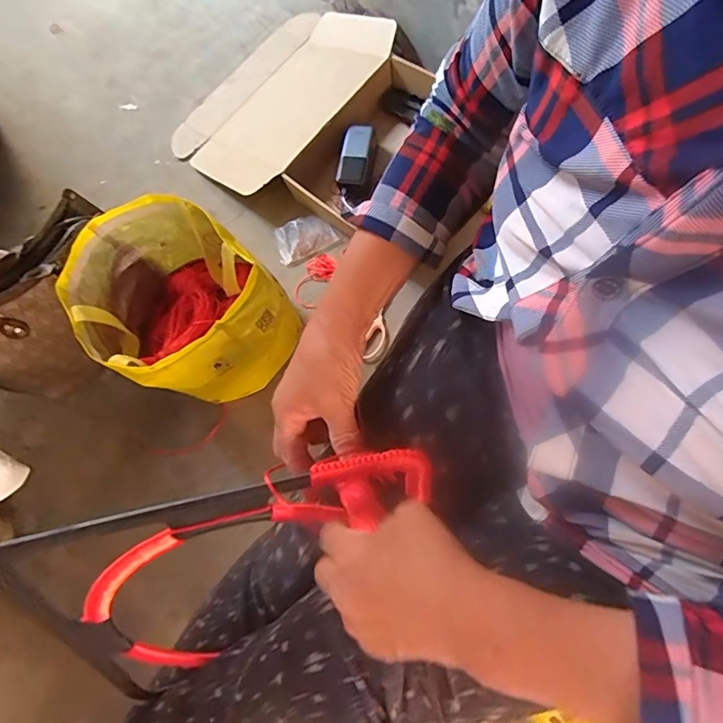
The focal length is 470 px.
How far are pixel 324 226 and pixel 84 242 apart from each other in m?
0.376

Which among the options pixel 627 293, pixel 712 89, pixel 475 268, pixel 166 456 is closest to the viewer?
pixel 712 89

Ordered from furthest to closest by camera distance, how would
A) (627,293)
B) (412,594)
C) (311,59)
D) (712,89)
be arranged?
(311,59), (412,594), (627,293), (712,89)

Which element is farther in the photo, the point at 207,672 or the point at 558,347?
the point at 207,672

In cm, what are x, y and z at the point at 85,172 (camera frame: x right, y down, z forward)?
(-55.6, -38.7, 98.5)

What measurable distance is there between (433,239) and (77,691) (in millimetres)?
832

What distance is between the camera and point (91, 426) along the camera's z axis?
32.53 inches

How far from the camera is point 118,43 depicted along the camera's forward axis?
1.082 metres

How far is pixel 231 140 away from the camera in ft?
3.127

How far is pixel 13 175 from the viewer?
952 mm

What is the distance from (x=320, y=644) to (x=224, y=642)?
165 mm

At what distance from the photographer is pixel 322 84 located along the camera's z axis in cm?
90.8

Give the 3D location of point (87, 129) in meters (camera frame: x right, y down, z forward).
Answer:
(-0.583, -0.502, 1.035)

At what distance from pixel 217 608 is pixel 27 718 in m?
0.443

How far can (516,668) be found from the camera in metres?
0.264

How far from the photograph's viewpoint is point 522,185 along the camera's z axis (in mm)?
277

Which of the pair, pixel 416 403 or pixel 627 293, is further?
pixel 416 403

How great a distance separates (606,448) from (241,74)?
1.045m

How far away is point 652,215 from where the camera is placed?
201 mm

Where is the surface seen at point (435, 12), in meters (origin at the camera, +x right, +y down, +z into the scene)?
(0.124, -0.579, 0.731)

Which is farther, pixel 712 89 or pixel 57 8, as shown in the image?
pixel 57 8

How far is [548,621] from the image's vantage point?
0.269 meters

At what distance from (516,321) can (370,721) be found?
0.333 m
